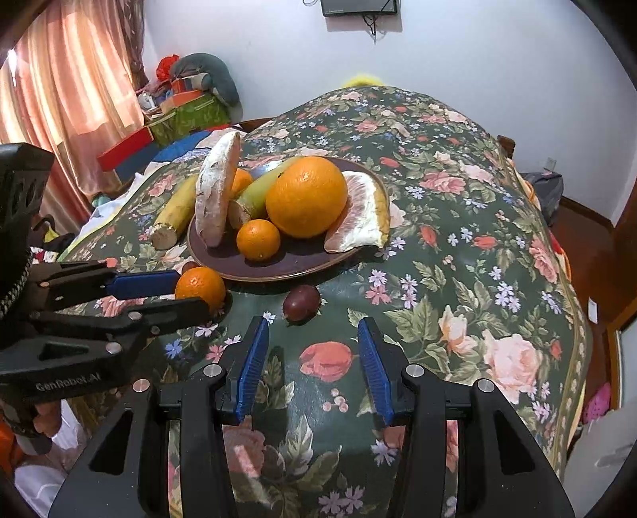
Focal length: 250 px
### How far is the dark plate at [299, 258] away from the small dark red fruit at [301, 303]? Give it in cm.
Around 5.2 centimetres, point to point.

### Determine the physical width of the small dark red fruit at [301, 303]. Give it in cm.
Roughly 2.6 centimetres.

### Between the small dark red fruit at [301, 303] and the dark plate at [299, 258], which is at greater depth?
Farther: the dark plate

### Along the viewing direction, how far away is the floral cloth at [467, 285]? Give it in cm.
About 17.1 centimetres.

